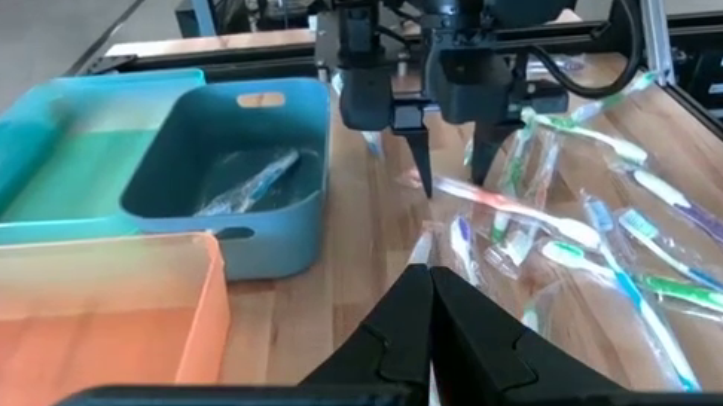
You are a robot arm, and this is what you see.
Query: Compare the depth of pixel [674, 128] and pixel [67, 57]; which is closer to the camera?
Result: pixel [674, 128]
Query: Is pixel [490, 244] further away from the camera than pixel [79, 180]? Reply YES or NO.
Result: NO
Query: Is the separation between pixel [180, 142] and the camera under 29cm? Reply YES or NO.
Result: NO
